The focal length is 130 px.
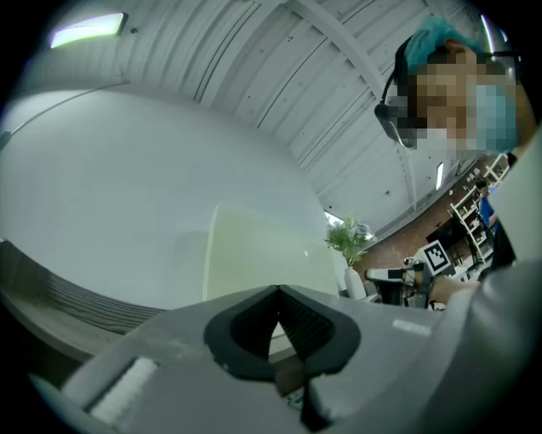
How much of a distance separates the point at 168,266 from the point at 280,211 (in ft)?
1.35

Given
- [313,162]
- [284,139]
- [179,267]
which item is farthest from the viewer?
[313,162]

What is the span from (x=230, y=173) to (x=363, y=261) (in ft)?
18.96

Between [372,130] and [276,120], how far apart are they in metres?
1.40

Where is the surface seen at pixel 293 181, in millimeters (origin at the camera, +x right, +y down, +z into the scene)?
(141, -227, 795)

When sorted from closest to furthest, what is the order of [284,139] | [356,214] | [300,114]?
[300,114], [284,139], [356,214]

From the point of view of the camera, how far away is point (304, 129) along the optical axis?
4.377 feet

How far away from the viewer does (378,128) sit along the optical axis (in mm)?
1297

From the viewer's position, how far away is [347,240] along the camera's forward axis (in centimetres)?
39.9

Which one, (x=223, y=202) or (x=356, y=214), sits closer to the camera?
(x=223, y=202)

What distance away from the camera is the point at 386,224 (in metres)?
3.68

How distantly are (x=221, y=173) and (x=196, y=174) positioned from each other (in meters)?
0.10

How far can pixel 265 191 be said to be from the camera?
0.55 meters

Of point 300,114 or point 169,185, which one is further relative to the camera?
point 300,114

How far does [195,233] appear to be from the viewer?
0.27 meters

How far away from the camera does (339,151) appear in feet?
5.24

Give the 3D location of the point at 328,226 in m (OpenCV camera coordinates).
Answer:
(0.226, 0.038, 0.472)

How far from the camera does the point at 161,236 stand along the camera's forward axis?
21.9 centimetres

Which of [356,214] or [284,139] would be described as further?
[356,214]

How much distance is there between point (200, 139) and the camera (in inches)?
20.50

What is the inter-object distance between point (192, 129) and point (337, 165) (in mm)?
1934

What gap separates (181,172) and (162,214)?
17.4cm

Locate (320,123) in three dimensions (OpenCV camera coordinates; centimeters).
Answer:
(58.2, -112.3, 128.1)
